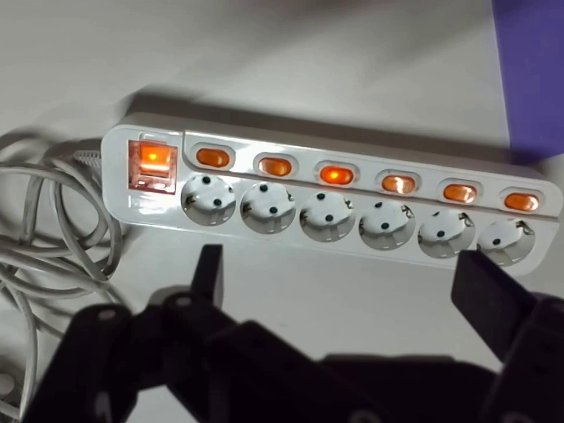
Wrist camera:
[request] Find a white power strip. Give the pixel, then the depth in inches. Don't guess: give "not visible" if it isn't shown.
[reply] 367,180, 11.7 inches
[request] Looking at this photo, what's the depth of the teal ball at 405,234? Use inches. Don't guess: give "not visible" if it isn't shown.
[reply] not visible
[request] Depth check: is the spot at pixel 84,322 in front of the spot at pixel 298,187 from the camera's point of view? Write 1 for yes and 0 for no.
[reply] 1
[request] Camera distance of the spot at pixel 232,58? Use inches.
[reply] ~11.6 inches
